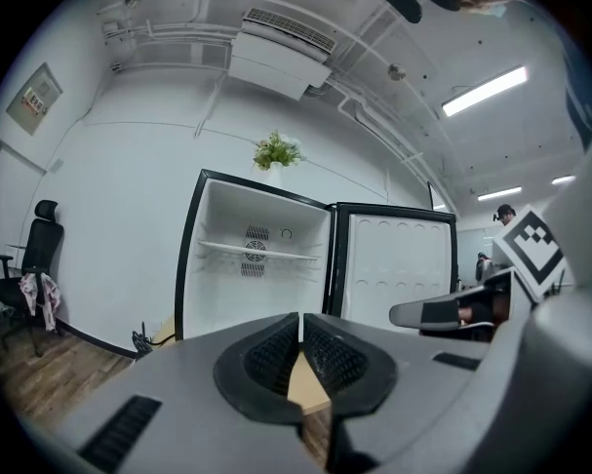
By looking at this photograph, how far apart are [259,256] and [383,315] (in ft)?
1.58

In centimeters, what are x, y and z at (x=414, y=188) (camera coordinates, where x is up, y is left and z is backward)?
(111.5, -268.0, -269.2)

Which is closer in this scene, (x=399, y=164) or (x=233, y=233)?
(x=233, y=233)

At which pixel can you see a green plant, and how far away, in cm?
(274, 149), 58.5 cm

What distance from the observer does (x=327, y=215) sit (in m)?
0.49

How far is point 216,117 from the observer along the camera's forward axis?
1.21 m

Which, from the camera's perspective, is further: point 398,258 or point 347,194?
point 347,194

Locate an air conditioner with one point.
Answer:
(276,50)

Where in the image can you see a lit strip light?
[485, 89]

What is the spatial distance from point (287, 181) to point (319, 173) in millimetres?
446

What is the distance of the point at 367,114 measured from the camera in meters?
1.41

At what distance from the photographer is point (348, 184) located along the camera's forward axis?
1794 mm

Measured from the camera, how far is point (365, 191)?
75.42 inches

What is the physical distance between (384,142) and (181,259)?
251.1cm

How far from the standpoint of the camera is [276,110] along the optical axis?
4.973 feet

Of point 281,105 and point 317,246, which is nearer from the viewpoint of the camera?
point 317,246

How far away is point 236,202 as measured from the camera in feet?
1.45

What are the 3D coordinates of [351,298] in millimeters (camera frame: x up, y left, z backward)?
(-182, -162, -395)

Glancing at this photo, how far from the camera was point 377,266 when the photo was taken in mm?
397

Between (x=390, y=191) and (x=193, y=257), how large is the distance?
2781 millimetres
